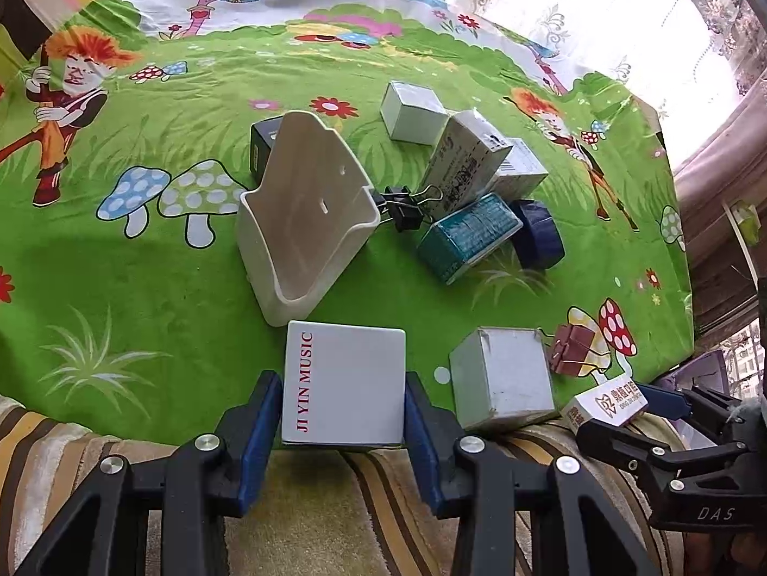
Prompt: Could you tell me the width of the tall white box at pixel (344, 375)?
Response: Approximately 3.8 centimetres.

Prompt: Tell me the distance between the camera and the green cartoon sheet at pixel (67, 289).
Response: Approximately 14.6 centimetres.

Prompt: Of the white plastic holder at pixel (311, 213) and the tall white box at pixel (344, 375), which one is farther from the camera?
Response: The white plastic holder.

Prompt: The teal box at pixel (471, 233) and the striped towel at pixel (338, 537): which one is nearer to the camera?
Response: The striped towel.

